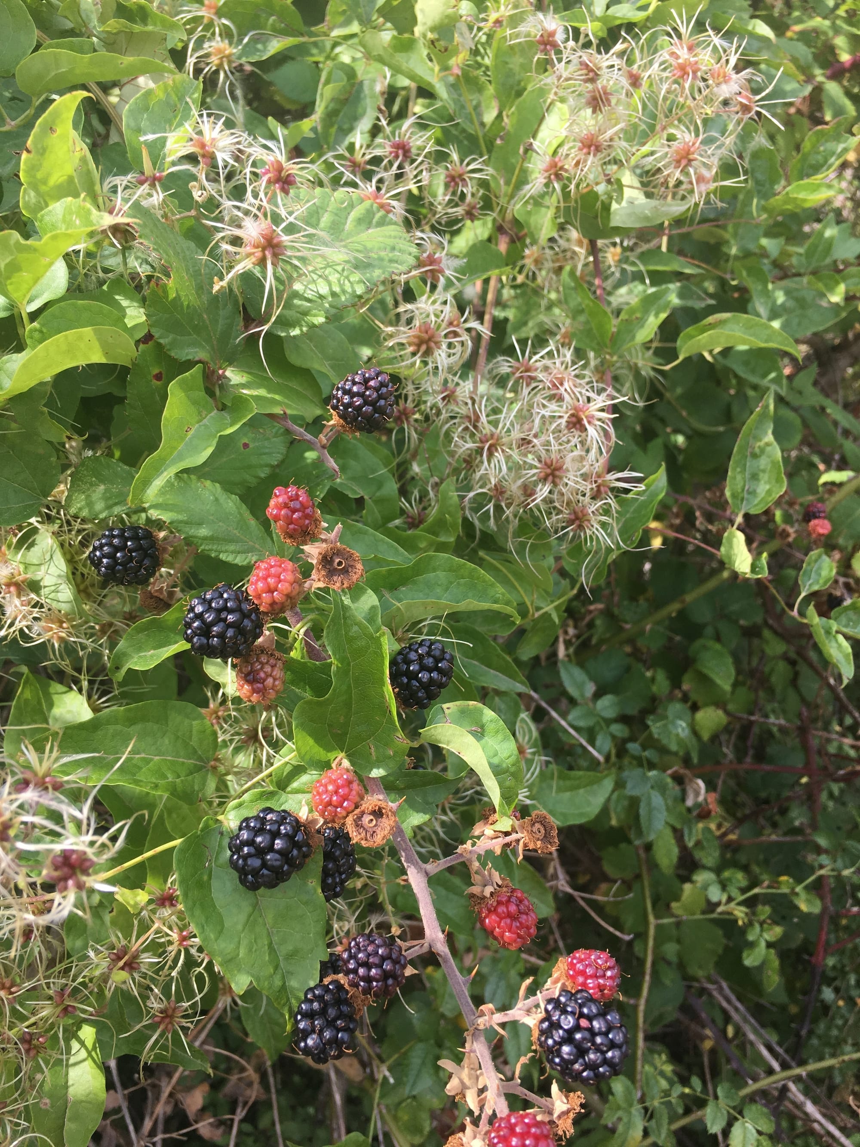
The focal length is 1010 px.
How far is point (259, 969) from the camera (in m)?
0.218
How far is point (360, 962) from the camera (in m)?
0.217
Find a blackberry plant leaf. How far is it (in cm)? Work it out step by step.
Location: (253, 920)
Edges: (182, 842), (313, 982)
Size in pixels = √((313 − 182)² + (982 − 842)²) = 192 px
Real size ≈ 4.2 cm
Depth = focal length × real size ÷ size in pixels = 1010 × 4.2 ÷ 192 = 22.1 cm
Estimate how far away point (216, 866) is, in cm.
22.7
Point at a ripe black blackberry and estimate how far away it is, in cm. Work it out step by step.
Location: (583, 1037)
Edges: (552, 999), (612, 1075)
Size in pixels = √((612 − 552)² + (1075 − 999)²) = 97 px
Real size ≈ 2.0 cm
Depth = focal length × real size ÷ size in pixels = 1010 × 2.0 ÷ 97 = 20.8 cm
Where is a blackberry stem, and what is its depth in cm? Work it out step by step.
Location: (445, 953)
Edges: (374, 776), (505, 1114)
Size in pixels = √((505 − 374)² + (1114 − 776)²) = 362 px
Real size ≈ 7.9 cm
Depth = focal length × real size ÷ size in pixels = 1010 × 7.9 ÷ 362 = 22.0 cm
